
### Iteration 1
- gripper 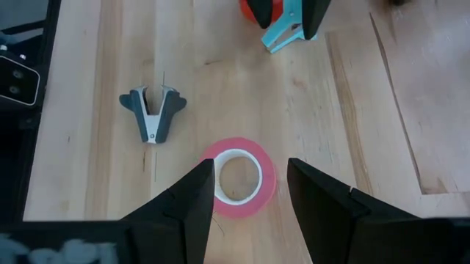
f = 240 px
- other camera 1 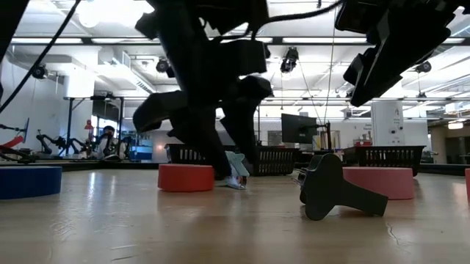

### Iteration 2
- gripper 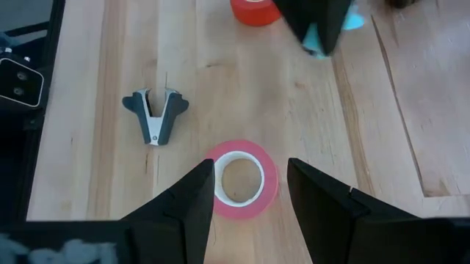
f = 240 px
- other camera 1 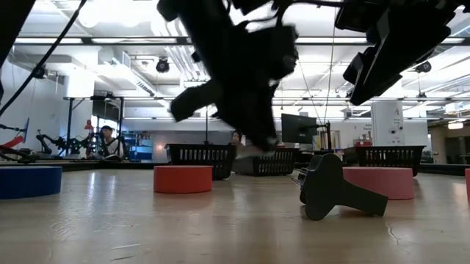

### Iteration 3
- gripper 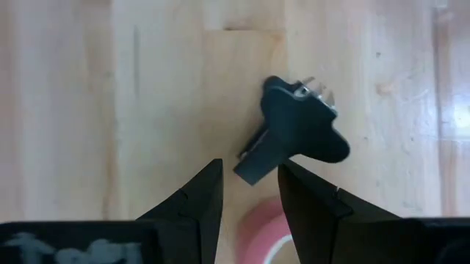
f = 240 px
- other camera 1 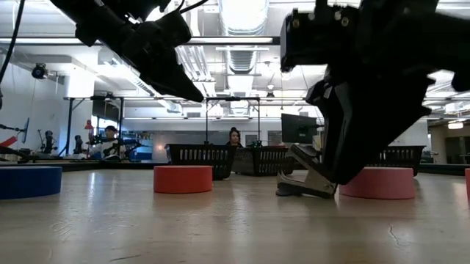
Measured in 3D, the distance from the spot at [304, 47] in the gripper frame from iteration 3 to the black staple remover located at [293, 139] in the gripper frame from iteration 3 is 5.1 centimeters.
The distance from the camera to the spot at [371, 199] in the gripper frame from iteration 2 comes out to 6.9 centimeters.
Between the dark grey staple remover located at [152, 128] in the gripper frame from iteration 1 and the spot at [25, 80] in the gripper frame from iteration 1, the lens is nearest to the dark grey staple remover located at [152, 128] in the gripper frame from iteration 1.
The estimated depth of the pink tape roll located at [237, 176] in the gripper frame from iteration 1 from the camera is 20.8 centimeters.
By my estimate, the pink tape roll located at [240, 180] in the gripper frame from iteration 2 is 20.9 centimeters from the camera.
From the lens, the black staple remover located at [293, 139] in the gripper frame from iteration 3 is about 12.2 centimeters away.
